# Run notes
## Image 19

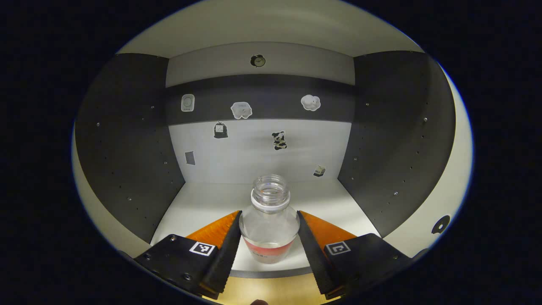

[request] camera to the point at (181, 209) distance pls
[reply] 9.9 inches
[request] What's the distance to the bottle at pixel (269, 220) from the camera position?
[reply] 4.0 inches
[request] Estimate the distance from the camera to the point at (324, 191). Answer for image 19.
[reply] 13.3 inches
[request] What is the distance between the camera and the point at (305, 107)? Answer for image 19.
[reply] 11.2 inches
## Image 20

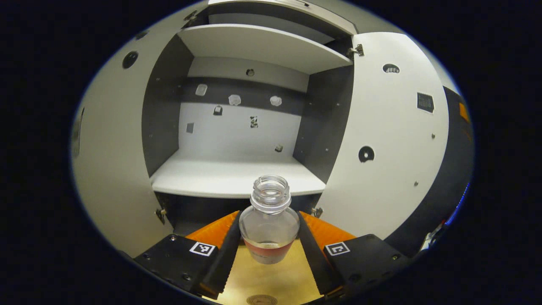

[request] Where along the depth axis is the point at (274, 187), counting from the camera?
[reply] 3.9 inches
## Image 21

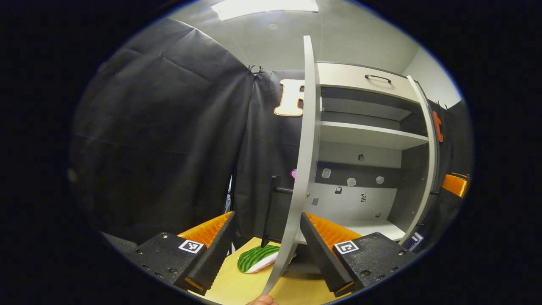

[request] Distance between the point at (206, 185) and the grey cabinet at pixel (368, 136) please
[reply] 26.6 inches
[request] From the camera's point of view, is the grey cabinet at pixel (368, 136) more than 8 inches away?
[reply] Yes
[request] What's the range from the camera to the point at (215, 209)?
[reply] 21.8 inches
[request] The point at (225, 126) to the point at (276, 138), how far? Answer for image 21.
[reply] 11.5 inches
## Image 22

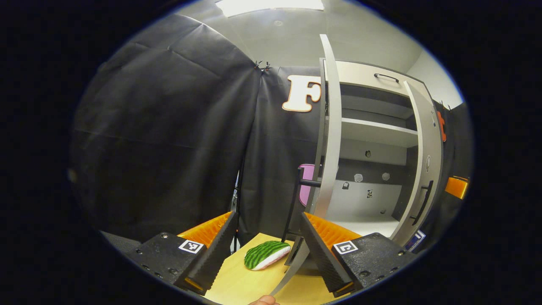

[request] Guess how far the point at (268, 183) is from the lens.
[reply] 29.3 inches
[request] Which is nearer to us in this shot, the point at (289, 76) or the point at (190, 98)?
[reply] The point at (190, 98)
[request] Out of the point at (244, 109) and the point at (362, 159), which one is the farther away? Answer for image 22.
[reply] The point at (244, 109)
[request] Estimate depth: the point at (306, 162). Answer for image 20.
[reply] 19.2 inches
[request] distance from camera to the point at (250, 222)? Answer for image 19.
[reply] 4.1 inches
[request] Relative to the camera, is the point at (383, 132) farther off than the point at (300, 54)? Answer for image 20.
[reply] No
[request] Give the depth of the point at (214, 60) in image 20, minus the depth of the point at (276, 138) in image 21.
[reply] -15.8 inches
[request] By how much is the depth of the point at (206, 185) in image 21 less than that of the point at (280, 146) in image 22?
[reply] 9.5 inches
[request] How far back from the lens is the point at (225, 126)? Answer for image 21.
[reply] 23.8 inches
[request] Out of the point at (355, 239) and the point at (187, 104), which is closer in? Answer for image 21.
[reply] The point at (355, 239)
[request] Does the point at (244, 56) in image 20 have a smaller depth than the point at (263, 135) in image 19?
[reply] No
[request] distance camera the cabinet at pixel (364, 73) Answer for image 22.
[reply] 12.6 inches
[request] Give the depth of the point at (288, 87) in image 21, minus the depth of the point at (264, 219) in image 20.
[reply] 26.3 inches
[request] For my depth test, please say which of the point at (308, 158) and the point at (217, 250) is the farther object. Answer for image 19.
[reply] The point at (308, 158)
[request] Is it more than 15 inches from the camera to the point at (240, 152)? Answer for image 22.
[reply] Yes
